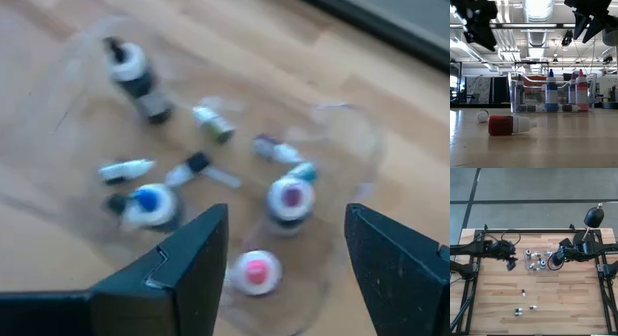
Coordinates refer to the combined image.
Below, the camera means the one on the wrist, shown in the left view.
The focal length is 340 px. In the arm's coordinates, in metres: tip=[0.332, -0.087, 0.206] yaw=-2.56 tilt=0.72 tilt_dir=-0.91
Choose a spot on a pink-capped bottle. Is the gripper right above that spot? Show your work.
Pink-capped bottle: at (256, 273)
Spot straight below the gripper: (290, 267)
Error right in the image ~ -0.022 m
Error up in the image ~ -0.010 m
Image right, in the arm's axes = (cos(yaw), sin(yaw)) = (cos(-2.56), sin(-2.56)) = (-0.836, -0.549)
Image up, in the arm's axes = (-sin(yaw), cos(yaw)) = (0.549, -0.836)
Move = error right * image right + error up * image up = -0.022 * (-0.836, -0.549) + (-0.010) * (0.549, -0.836) = (0.013, 0.020) m
Target = tip + move = (0.332, -0.087) + (0.013, 0.020) = (0.345, -0.067) m
Length of the move = sqrt(0.013**2 + 0.020**2) = 0.024 m
Lined up (within 0.02 m)? 0.024 >= 0.02, so no
